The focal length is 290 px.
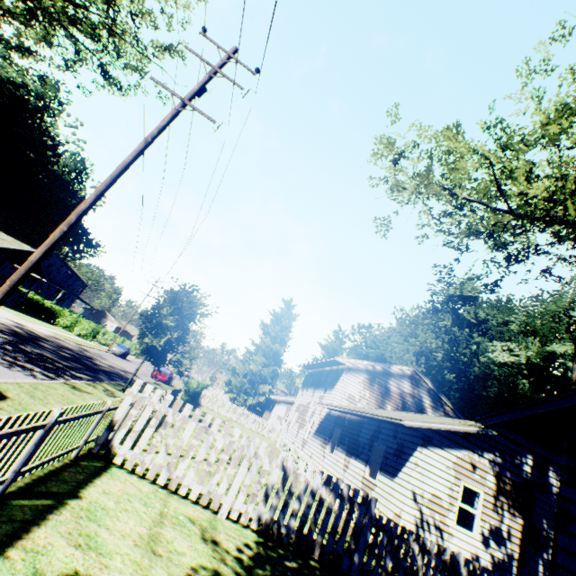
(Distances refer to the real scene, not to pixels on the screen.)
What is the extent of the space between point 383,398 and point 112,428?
19376 millimetres

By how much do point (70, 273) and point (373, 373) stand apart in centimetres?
6237

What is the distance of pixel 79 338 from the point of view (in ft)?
117

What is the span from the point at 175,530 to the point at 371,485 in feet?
32.6

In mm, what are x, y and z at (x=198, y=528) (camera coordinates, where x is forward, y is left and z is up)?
(6145, 1911, -5136)

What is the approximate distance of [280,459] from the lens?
786 cm

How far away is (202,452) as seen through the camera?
748 centimetres

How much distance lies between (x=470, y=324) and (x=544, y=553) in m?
29.5

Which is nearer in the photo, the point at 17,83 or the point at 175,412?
the point at 175,412

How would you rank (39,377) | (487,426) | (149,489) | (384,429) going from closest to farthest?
(487,426) < (149,489) < (39,377) < (384,429)

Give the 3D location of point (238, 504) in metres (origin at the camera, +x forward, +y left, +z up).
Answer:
(7.32, 1.27, -5.50)

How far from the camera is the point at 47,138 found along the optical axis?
50.3 metres

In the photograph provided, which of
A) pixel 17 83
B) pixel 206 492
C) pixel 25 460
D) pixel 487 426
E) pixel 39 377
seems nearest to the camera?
pixel 25 460

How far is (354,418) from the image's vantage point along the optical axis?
1689 centimetres

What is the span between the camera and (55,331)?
97.7 feet

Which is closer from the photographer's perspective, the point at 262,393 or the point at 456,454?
the point at 456,454

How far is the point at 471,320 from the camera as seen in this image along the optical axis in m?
34.9

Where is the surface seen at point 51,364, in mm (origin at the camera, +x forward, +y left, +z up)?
(14445, 11850, -3860)

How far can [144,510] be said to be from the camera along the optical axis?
5.79m

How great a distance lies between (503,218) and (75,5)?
29.0 m

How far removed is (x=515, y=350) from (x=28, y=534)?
3715 cm

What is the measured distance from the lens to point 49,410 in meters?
4.48

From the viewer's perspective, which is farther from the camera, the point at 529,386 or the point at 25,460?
the point at 529,386
